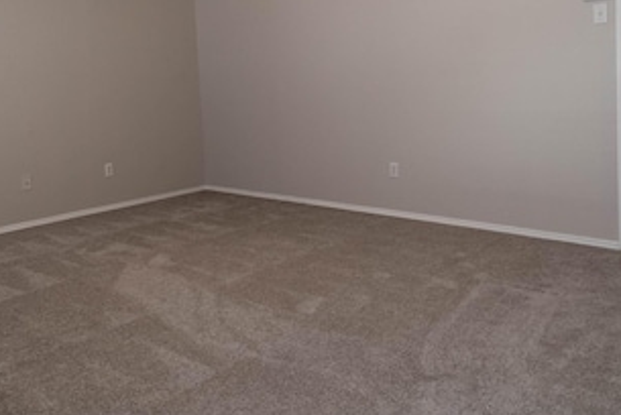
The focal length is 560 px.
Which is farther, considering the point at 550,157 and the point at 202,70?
the point at 202,70

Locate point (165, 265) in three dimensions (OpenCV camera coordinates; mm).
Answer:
(-909, 340, 3467)

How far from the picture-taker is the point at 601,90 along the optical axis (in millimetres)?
3378

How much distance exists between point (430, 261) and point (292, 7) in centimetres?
266

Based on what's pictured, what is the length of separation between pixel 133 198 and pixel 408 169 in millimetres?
2643

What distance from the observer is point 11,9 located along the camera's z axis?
4144 millimetres

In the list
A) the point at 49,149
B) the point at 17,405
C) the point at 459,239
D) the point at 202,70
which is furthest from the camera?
the point at 202,70

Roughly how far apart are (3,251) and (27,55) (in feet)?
5.38

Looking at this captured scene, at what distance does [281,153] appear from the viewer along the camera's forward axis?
524 centimetres

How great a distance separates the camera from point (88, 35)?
4.69 metres

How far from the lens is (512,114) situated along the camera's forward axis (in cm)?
374

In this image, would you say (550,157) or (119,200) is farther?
(119,200)

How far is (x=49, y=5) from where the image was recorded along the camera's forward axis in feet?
14.4

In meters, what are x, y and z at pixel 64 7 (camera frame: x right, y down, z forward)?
(-2.15, -1.75, 4.47)

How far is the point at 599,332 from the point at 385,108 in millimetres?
2371

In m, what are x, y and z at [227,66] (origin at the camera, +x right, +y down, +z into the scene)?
(-0.87, -1.46, 5.47)

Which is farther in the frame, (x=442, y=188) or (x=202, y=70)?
(x=202, y=70)

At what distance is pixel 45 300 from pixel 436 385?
204 cm

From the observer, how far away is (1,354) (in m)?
2.36

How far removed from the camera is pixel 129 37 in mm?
5018

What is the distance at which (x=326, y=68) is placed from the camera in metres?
4.70

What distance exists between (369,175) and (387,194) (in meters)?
0.22

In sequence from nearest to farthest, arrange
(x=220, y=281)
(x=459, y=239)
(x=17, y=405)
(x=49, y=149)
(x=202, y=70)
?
1. (x=17, y=405)
2. (x=220, y=281)
3. (x=459, y=239)
4. (x=49, y=149)
5. (x=202, y=70)
